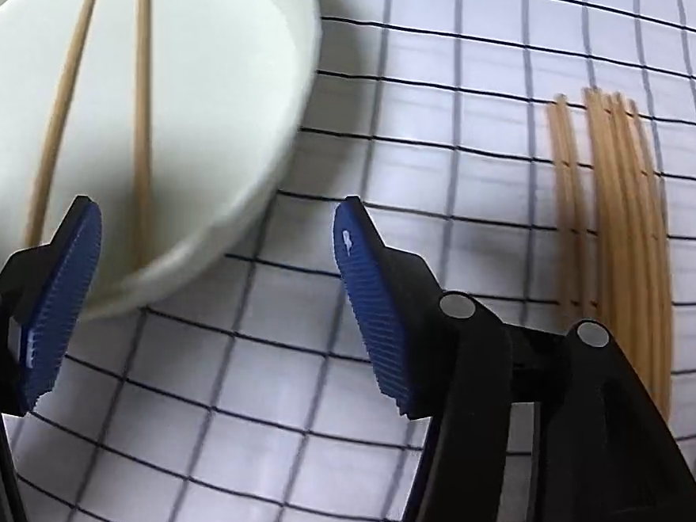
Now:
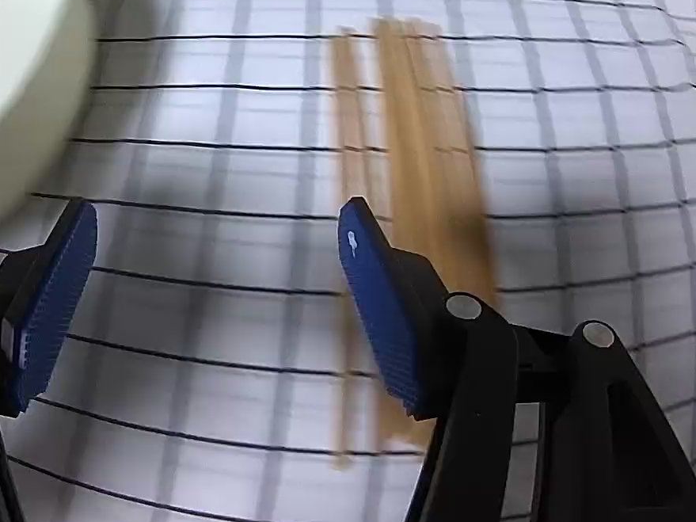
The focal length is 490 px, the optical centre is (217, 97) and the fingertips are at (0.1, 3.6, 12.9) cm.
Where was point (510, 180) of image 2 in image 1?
[687, 269]
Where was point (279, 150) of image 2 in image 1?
[504, 226]
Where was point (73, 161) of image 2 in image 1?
[272, 213]
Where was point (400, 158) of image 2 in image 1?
[609, 242]
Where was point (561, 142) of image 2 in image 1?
out of view
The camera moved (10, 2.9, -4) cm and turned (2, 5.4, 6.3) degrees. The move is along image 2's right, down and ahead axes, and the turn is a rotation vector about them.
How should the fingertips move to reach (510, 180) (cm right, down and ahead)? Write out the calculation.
In image 1: (687, 269)
Lens distortion: too large to triangulate
Depth by eye ≈ 22.5 cm
Right of the camera ≈ 15.7 cm
Down from the camera ≈ 4.5 cm
From the fingertips = (right, down, depth) - fingertips = (15.7, 4.5, 22.5) - (0.1, 3.6, 12.9) = (15.6, 0.9, 9.6) cm
Would closing now pinch that exact spot? no
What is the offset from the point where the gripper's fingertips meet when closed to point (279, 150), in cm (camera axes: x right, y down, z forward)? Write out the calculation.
In image 1: (504, 226)
Lens distortion: too large to triangulate
Depth by eye ≈ 26.5 cm
Right of the camera = (x - centre x) × depth / focal length = (279 - 217) × 26.5 / 490 = 3.4 cm
Down from the camera = (y - centre y) × depth / focal length = (150 - 97) × 26.5 / 490 = 2.9 cm
From the fingertips = (right, down, depth) - fingertips = (3.4, 2.9, 26.5) - (0.1, 3.6, 12.9) = (3.3, -0.7, 13.6) cm
Would closing now pinch that exact spot? no
